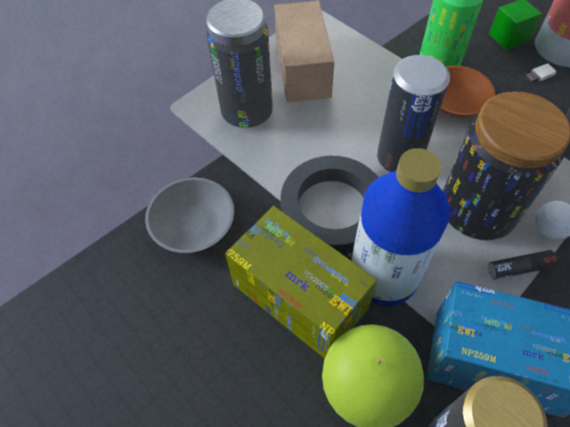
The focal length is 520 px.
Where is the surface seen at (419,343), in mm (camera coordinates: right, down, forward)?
(128, 123, 494)

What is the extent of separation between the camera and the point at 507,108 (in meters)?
0.457

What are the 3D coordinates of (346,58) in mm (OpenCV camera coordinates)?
(82, -206, 694)

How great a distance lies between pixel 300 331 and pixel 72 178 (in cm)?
59.7

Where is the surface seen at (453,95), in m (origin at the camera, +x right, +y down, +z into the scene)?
(0.211, -0.147, 0.650)

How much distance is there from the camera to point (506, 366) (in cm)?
40.6

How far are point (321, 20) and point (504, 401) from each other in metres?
0.482

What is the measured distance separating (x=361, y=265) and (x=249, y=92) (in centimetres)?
23.5

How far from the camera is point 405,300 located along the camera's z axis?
20.08 inches

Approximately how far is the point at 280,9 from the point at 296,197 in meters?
0.261

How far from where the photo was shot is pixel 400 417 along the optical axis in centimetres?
41.0

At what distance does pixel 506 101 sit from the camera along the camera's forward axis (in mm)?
461

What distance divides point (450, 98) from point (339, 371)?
39.0cm

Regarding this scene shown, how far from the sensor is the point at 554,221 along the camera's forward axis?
518 mm

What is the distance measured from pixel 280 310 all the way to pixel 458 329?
15.4cm

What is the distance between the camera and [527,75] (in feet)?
2.187

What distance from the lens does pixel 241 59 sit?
0.537 meters

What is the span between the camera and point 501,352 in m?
0.411
